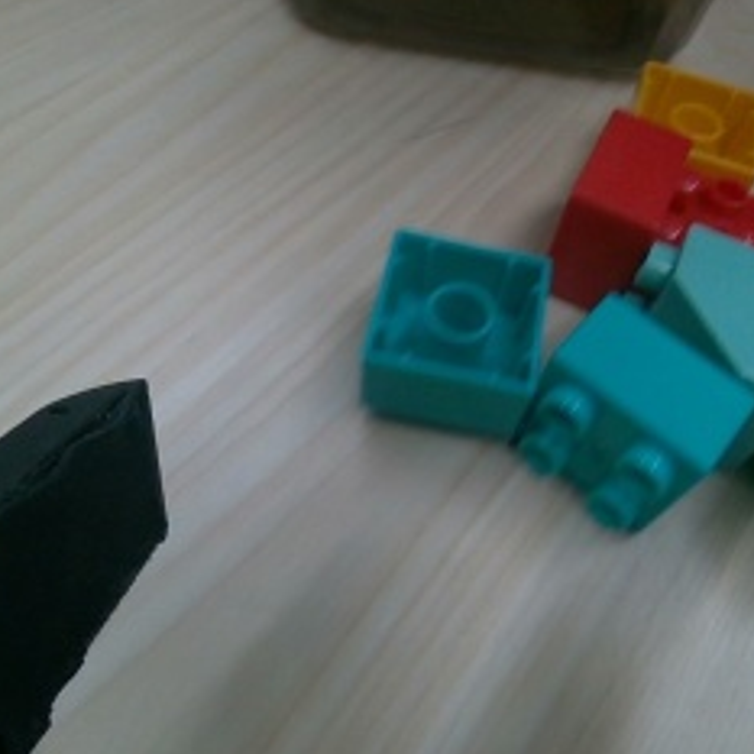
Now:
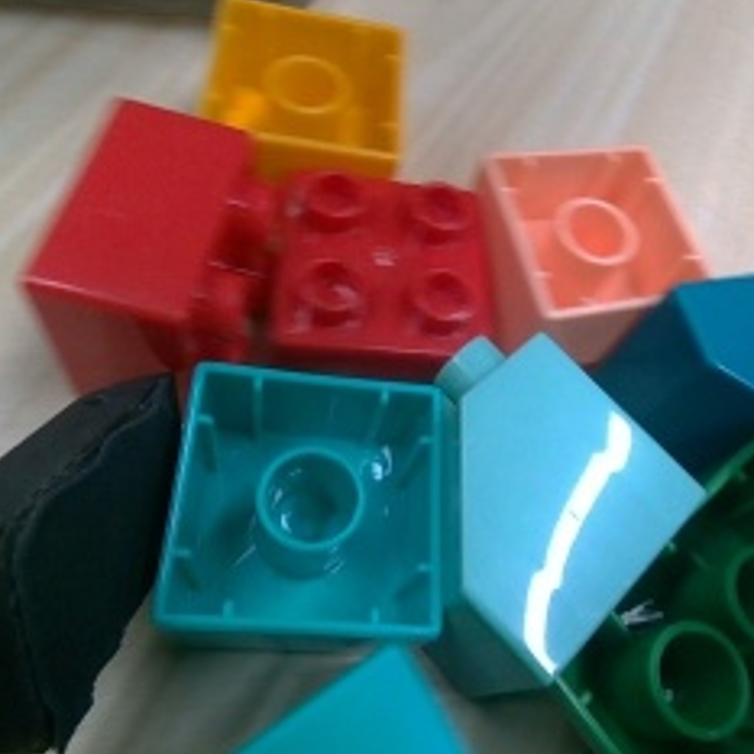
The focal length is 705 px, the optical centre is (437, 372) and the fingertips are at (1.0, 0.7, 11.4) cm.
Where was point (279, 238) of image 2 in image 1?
[689, 209]
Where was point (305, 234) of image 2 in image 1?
[703, 210]
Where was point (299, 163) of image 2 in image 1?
[696, 168]
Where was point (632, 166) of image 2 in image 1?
out of view
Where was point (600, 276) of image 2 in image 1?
out of view
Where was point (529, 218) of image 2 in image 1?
out of view
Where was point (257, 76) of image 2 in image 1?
[665, 112]
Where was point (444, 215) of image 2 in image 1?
out of view
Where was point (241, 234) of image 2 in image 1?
[675, 199]
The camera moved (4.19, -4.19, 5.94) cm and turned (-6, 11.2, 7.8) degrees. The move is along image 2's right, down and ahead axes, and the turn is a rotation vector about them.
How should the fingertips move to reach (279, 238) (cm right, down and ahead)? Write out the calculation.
Same point in image 1: (689, 209)
Lens distortion: small
Corrected for the turn = (689, 209) rotated by (6, -11.2, -7.8) degrees = (519, 115)
Parallax in x = 519 − 279 = 240 px
Pixels from centre = 519 − 437 = 82 px
Depth = (focal length × move right − pixels from centre × move ahead) / parallax = (705 × 4.19 − 82 × 5.94) / 240 = (2953.95 − 487.08) / 240 = 2466.87 / 240 = 10.3 cm
Right of the camera = (x − centre x) × depth / focal length = (279 − 437) × 10.3 / 705 = -2.3 cm
Down from the camera = (y − centre y) × depth / focal length = (238 − 372) × 10.3 / 705 = -2.0 cm
Offset = (right, down, depth) − fingertips = (-2.3, -2.0, 10.3) − (1.0, 0.7, 11.4) = (-3.3, -2.7, -1.1) cm
Is that point where the fingertips would close? no
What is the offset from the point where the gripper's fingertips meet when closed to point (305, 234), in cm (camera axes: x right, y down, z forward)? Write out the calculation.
Same point in image 1: (703, 210)
Lens distortion: small
Corrected for the turn = (703, 210) rotated by (6, -11.2, -7.8) degrees = (532, 115)
Parallax in x = 532 − 305 = 227 px
Pixels from centre = 532 − 437 = 95 px
Depth = (focal length × move right − pixels from centre × move ahead) / parallax = (705 × 4.19 − 95 × 5.94) / 227 = (2953.95 − 564.3) / 227 = 2389.65 / 227 = 10.5 cm
Right of the camera = (x − centre x) × depth / focal length = (305 − 437) × 10.5 / 705 = -2.0 cm
Down from the camera = (y − centre y) × depth / focal length = (234 − 372) × 10.5 / 705 = -2.1 cm
Offset = (right, down, depth) − fingertips = (-2.0, -2.1, 10.5) − (1.0, 0.7, 11.4) = (-3.0, -2.8, -0.9) cm
Is that point where the fingertips would close? no
